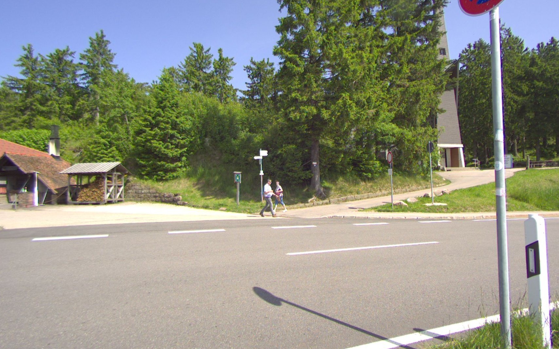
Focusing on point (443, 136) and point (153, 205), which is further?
point (443, 136)

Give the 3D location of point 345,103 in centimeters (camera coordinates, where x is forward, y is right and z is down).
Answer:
(1678, 339, -352)

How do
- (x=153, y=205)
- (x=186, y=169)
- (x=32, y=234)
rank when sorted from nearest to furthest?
(x=32, y=234) → (x=153, y=205) → (x=186, y=169)

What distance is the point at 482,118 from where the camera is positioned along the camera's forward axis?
170 ft

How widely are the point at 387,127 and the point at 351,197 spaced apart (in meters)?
4.90

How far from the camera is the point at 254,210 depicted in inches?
706

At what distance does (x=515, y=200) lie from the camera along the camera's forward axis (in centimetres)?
1928

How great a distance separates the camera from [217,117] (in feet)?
89.9

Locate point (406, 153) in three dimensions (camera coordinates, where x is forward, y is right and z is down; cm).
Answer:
(2436, 951, -152)

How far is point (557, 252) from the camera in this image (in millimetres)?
6738

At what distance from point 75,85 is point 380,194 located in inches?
2224

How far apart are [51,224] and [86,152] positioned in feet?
65.0

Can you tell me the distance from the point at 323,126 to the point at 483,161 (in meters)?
58.6

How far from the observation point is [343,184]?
2169cm

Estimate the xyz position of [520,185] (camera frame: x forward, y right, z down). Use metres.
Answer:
(20.38, 14.99, 0.63)

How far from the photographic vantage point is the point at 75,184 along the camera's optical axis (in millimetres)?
23379

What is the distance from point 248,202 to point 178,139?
9.63 meters

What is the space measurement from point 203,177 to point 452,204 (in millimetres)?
16286

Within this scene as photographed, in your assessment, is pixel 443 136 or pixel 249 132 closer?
pixel 249 132

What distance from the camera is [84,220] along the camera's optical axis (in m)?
11.4

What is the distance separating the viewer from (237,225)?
9.82 metres

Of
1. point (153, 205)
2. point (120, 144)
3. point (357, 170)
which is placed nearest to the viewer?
point (153, 205)

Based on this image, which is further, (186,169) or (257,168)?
(186,169)
